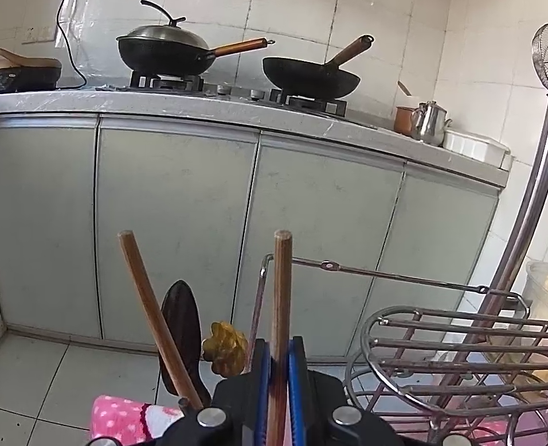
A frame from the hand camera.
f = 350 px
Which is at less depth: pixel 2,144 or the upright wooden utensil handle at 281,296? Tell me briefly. Pretty sure it's the upright wooden utensil handle at 281,296.
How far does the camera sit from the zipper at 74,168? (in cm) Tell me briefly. I can't find the zipper in this picture.
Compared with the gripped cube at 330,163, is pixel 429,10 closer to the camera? There isn't a gripped cube in this view.
